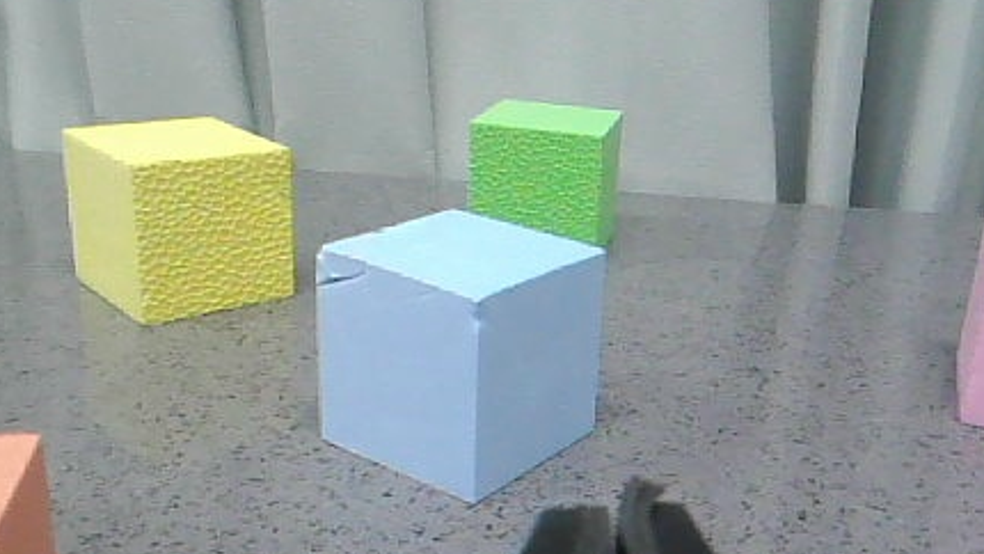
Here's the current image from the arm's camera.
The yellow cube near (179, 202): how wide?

8 centimeters

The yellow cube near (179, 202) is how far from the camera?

40 centimeters

